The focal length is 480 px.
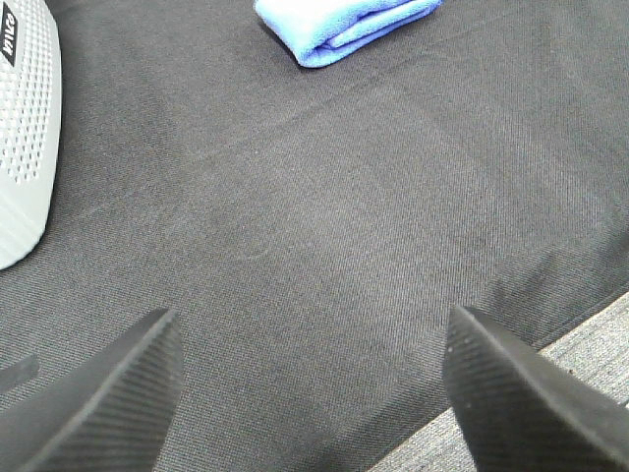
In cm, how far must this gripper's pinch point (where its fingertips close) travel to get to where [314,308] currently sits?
24.5

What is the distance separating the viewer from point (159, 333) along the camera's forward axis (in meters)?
0.10

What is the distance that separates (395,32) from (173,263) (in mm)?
329

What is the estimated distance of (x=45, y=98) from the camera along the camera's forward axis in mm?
432

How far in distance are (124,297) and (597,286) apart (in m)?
0.35

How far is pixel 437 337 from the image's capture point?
0.35 m

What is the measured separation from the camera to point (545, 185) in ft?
1.34

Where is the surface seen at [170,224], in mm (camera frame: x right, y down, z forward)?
(-119, 9, 407)

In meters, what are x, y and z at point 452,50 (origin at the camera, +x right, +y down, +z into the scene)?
(0.142, -0.167, 0.497)

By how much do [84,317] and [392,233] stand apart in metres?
0.25

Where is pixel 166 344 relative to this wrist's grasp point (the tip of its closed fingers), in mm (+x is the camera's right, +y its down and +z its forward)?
(-32, -3, -14)

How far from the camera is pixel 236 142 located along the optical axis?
0.45 m

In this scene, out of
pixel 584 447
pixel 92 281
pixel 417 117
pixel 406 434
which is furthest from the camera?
pixel 417 117

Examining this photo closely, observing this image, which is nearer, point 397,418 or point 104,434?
point 104,434

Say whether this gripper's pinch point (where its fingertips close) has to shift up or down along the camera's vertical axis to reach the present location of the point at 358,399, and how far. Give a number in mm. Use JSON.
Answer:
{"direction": "down", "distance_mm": 93}

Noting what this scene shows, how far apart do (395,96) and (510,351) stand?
403 mm

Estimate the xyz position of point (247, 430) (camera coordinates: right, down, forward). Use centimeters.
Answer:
(-4.3, 14.2, 32.2)

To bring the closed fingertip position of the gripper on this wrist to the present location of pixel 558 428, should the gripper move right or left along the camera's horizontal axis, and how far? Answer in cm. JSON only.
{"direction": "right", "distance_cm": 3.6}

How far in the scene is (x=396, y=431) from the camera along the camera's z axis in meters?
0.32

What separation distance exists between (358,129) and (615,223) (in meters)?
0.22

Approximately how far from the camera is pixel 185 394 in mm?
335

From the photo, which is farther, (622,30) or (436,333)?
(622,30)

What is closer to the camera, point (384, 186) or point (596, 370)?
point (596, 370)

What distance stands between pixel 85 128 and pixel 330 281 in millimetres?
283

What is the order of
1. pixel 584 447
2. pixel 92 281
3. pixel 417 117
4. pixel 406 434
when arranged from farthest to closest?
pixel 417 117 > pixel 92 281 > pixel 406 434 > pixel 584 447

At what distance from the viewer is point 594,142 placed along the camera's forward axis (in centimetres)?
42.8

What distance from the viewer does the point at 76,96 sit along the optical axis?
0.49 m
